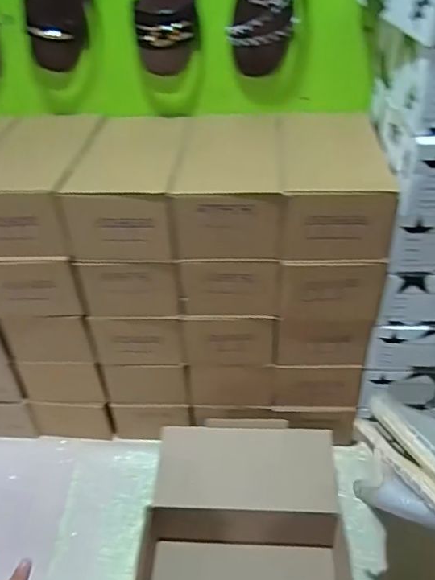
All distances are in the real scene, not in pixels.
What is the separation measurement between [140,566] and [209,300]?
0.370m

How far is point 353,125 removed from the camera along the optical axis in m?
0.792

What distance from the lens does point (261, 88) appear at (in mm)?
831

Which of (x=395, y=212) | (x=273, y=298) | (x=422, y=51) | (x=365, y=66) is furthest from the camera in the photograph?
(x=365, y=66)

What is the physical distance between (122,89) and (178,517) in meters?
0.685

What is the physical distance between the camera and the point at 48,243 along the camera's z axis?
0.707 metres

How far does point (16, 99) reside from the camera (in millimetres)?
882

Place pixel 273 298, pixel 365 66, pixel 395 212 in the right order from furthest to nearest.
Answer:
pixel 365 66, pixel 273 298, pixel 395 212

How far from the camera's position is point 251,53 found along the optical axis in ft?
2.591

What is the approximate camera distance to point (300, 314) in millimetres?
748

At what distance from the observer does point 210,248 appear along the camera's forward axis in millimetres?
700

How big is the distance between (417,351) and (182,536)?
18.40 inches

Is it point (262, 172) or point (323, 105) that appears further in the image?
point (323, 105)

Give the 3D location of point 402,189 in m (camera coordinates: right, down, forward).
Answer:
(0.224, -0.121, 0.643)

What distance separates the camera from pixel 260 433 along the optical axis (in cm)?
79.7

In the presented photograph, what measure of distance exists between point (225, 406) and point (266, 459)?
0.139m

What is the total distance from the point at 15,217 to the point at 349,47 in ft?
1.762

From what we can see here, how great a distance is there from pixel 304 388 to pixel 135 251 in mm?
366

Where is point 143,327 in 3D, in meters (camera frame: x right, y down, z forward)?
(-0.112, 0.059, 0.790)

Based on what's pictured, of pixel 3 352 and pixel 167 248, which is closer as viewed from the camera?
pixel 167 248

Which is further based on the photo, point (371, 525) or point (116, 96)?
point (116, 96)

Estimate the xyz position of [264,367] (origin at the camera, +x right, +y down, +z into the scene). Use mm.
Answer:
(76, 125, 829)

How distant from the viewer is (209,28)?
789 mm
